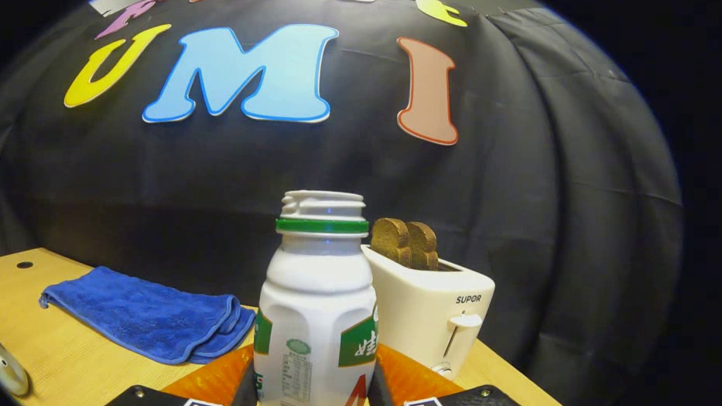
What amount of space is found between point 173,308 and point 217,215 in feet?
0.605

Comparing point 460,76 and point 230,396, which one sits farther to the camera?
point 460,76

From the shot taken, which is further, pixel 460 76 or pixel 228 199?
pixel 460 76

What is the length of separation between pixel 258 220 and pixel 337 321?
0.328m

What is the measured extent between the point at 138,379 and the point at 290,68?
56.8cm

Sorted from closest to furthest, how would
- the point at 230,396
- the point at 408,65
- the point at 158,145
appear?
the point at 230,396 → the point at 158,145 → the point at 408,65

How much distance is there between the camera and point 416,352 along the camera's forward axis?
19.4cm

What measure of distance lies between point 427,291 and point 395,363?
10.8 centimetres

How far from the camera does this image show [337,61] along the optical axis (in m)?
0.407

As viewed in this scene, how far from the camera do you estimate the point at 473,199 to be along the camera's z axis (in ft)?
1.658

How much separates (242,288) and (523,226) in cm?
62.6

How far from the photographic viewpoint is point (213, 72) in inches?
13.22

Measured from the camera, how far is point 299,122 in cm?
37.9

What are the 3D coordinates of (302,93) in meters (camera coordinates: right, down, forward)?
(-0.090, -0.217, 0.380)

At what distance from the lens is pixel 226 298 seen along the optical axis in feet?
1.055

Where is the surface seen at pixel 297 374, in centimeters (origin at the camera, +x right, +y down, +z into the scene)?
(-2.2, 7.6, 7.2)

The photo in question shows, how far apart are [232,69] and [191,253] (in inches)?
15.27

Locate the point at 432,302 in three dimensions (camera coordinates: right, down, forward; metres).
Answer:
(0.068, 0.096, 0.197)

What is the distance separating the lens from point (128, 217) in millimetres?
304

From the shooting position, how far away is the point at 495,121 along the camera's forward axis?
0.537 metres

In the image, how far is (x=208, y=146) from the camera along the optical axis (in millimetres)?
340

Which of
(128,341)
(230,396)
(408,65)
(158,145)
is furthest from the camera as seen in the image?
(408,65)
